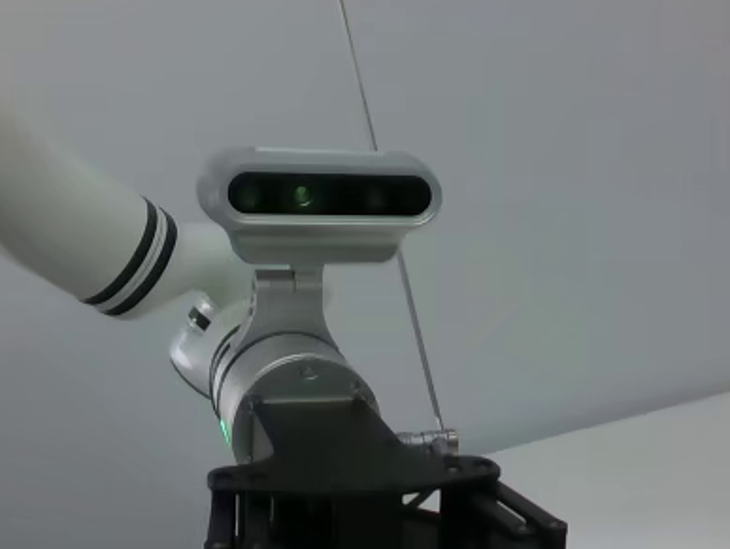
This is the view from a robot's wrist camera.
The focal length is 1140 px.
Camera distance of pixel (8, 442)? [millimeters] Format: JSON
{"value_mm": 830}
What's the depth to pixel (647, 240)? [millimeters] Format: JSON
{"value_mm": 880}
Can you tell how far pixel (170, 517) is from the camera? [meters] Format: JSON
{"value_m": 0.850}
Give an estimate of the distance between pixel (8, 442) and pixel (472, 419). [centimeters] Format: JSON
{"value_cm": 34.4}
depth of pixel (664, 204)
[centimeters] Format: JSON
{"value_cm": 87.8}
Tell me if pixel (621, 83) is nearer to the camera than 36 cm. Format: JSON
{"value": false}
